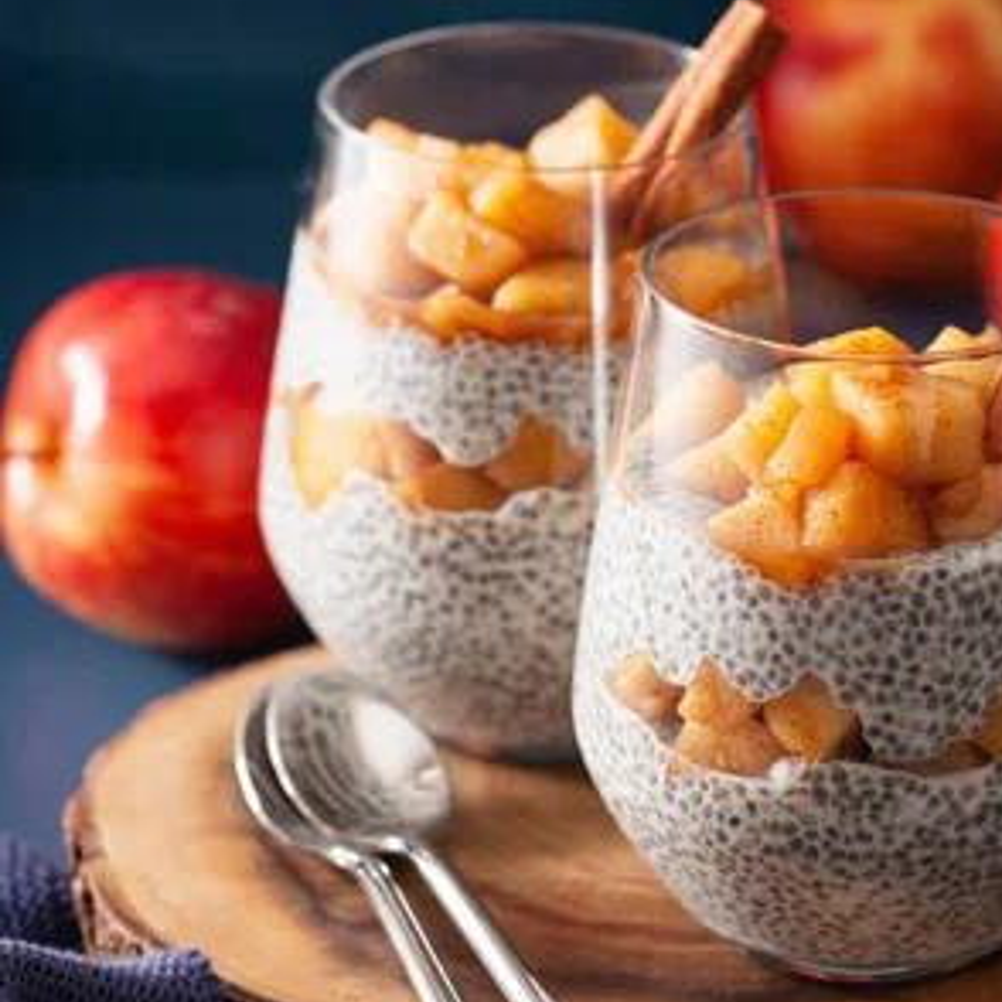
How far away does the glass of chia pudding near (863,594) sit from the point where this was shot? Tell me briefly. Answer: About 647 millimeters from the camera.
